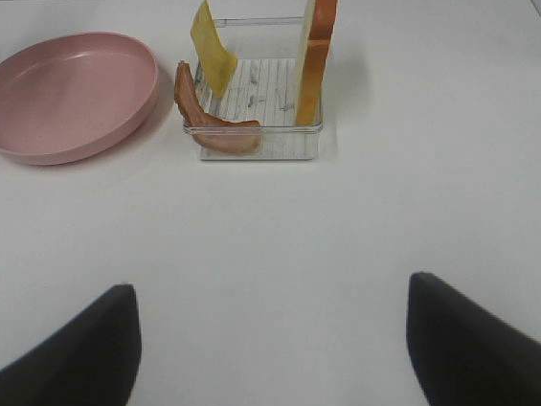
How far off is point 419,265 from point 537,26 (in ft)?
1.279

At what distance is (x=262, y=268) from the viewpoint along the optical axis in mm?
400

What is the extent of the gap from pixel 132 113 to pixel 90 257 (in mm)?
156

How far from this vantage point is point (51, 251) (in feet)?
1.379

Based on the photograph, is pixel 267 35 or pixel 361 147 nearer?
pixel 361 147

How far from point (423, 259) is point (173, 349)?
0.211m

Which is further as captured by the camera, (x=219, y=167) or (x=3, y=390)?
(x=219, y=167)

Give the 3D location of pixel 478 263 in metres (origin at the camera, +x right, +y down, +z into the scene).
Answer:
(0.168, 0.049, 0.393)

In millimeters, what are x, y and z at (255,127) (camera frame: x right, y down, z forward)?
(-14, -70, 442)

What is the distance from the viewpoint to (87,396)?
0.286 ft

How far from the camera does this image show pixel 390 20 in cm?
61.2

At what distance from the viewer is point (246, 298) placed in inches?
15.10

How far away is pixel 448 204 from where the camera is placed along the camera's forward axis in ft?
1.414

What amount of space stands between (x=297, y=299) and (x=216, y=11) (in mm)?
436

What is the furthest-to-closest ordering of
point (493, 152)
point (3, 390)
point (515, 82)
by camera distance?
1. point (515, 82)
2. point (493, 152)
3. point (3, 390)

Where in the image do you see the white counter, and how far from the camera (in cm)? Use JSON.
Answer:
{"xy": [276, 224], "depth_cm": 42.6}

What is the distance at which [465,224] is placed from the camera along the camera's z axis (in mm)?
417

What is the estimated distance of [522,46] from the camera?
1.860ft
